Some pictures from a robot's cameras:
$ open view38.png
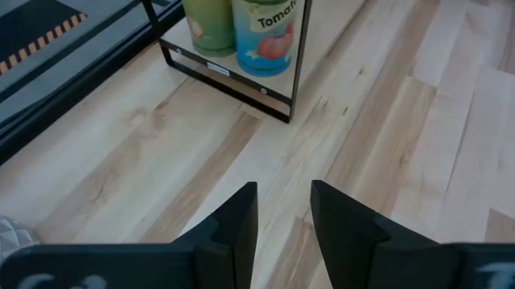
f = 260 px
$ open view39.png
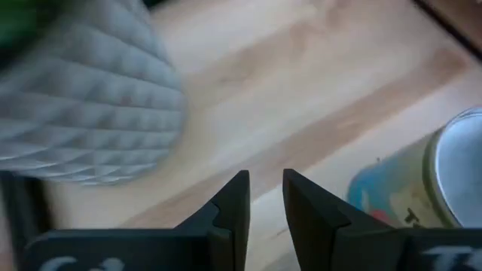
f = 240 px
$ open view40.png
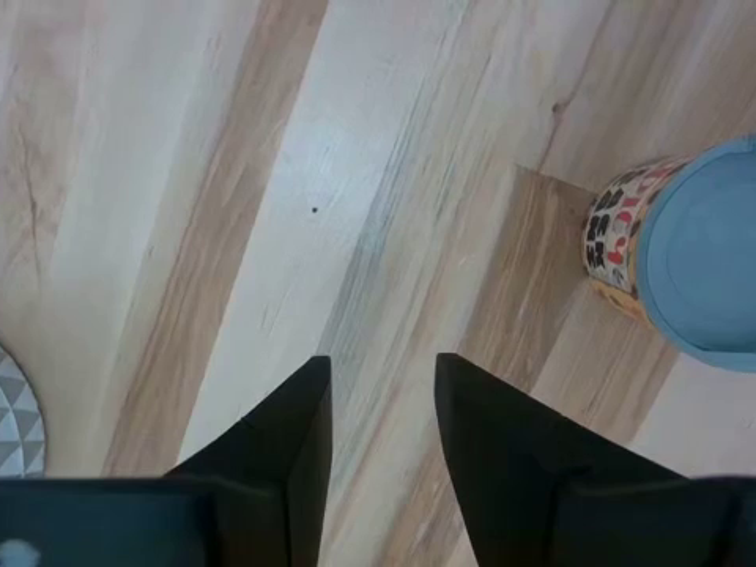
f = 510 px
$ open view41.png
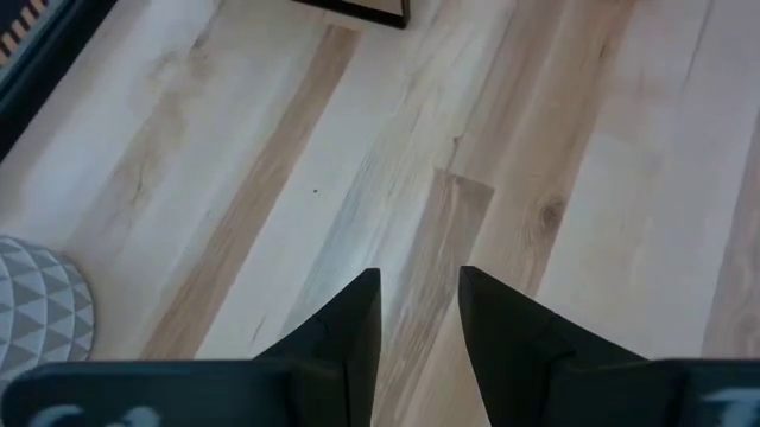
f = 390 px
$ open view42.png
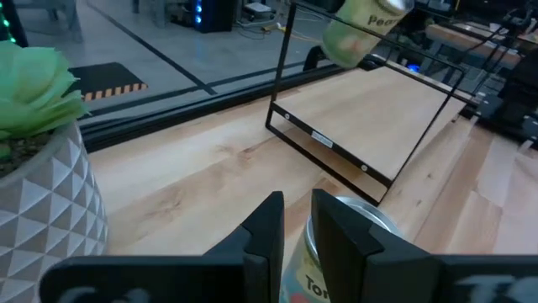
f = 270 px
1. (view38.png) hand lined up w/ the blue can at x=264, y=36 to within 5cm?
No
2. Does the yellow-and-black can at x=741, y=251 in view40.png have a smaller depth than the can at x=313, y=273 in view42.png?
Yes
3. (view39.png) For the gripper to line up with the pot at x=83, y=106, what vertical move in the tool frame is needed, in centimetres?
Up 3.1cm
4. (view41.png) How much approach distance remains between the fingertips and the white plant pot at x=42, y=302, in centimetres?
Roughly 9.1cm
